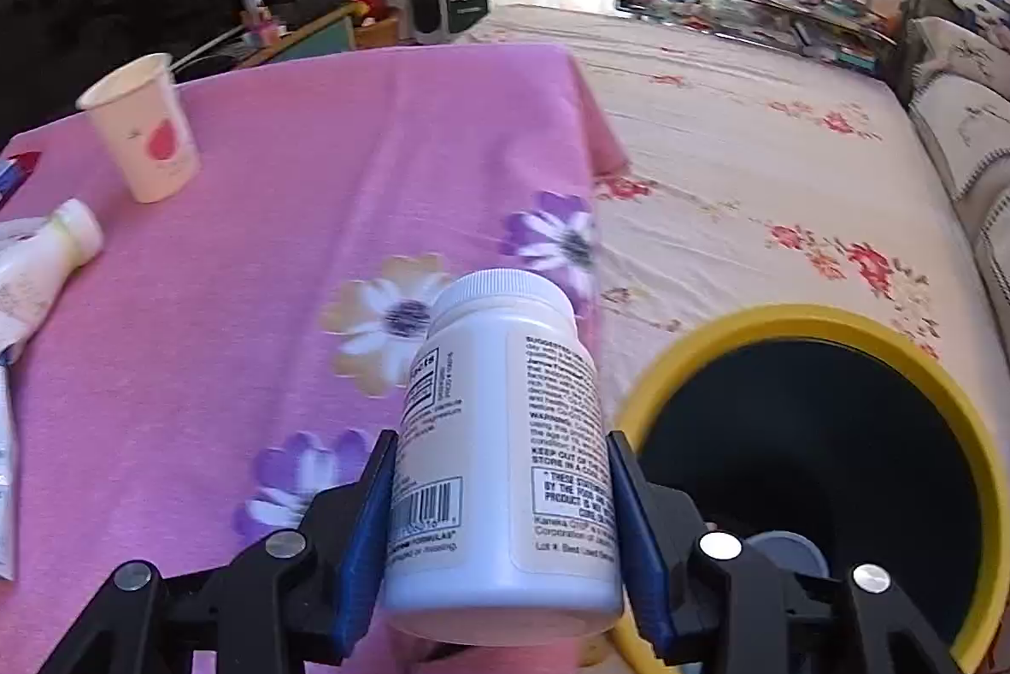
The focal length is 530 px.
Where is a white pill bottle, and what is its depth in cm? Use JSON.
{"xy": [502, 441], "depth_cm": 9.2}
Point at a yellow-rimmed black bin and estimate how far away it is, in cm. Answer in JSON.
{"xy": [812, 441], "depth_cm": 29.1}
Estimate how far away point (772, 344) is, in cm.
25.7
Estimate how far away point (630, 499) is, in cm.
9.1
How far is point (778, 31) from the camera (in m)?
1.750
